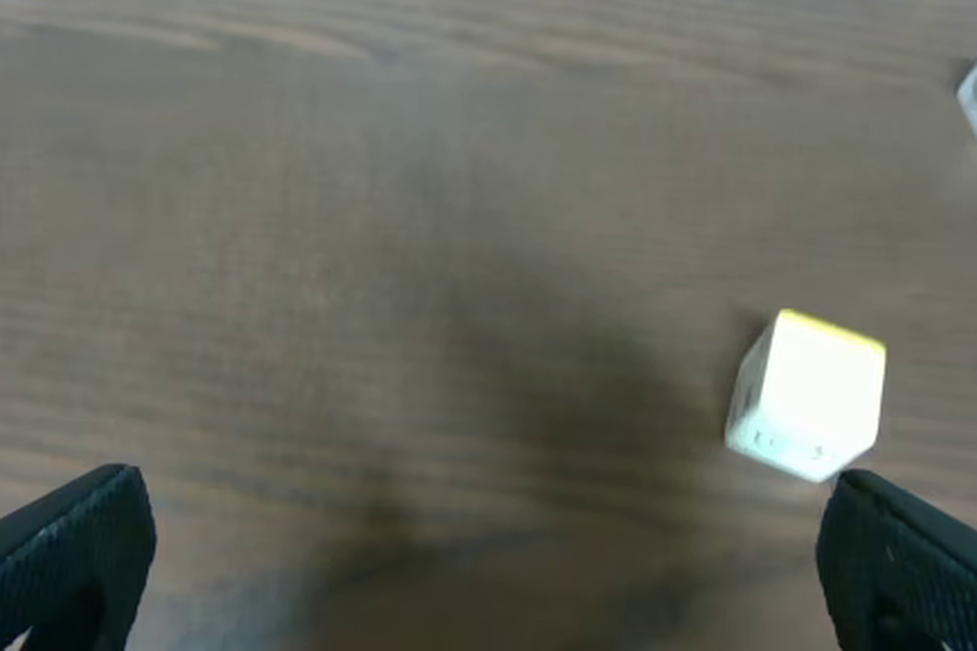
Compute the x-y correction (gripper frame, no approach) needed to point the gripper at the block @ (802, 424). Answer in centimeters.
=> Right: 8 cm and down: 5 cm.
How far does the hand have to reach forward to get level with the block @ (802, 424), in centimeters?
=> 7 cm.
